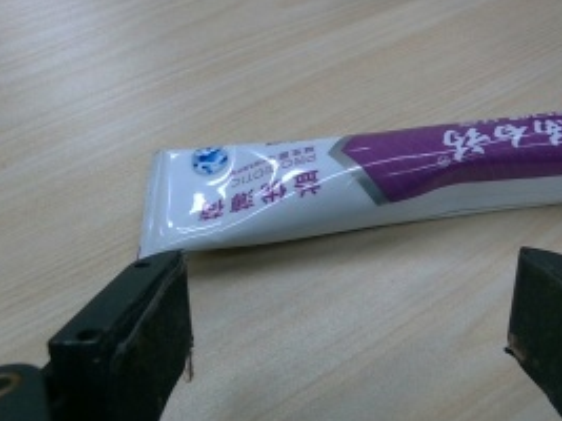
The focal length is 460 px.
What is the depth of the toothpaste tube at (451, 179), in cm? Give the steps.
True span ≈ 2.9 cm
Edges: (445, 124), (455, 214)
Span in the image = √((455 - 445)² + (214 - 124)²) = 91 px
Distance = focal length × true span / span in the image = 460 × 2.9 / 91 = 14.7 cm
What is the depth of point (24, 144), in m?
0.17
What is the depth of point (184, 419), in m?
0.12
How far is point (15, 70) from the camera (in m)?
0.20
